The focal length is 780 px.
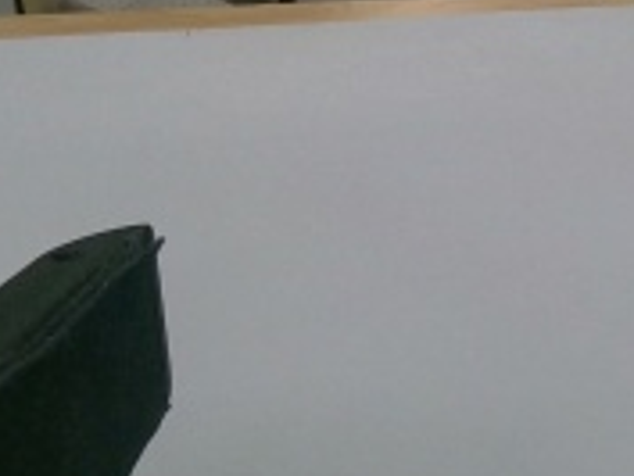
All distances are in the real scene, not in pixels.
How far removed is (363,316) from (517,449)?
0.063m

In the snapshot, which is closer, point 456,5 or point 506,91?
point 506,91

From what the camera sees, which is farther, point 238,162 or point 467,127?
point 467,127

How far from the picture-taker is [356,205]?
28.7 centimetres

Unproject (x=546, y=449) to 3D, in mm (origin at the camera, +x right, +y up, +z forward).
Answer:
(58, -54, 192)

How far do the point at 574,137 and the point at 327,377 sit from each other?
0.181 m

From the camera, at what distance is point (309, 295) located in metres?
0.244

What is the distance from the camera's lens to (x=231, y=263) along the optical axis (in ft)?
0.848

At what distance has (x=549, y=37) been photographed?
1.433ft

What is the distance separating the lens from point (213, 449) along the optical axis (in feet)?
0.646

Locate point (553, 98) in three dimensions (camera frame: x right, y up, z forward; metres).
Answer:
(0.116, 0.069, 0.368)

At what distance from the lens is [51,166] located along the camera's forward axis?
310 mm

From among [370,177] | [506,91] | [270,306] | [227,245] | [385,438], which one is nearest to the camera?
[385,438]

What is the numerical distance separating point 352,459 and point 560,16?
36.8 centimetres

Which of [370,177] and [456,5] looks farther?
[456,5]

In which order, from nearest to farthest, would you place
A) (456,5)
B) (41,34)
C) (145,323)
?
1. (145,323)
2. (41,34)
3. (456,5)

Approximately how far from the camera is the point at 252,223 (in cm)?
27.8

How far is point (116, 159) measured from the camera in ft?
1.030

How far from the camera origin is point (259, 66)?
391 millimetres

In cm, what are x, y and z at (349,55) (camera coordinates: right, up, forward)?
(1.8, 9.5, 40.5)

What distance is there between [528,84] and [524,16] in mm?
107

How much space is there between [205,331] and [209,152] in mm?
108

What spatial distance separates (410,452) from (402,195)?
0.122 meters
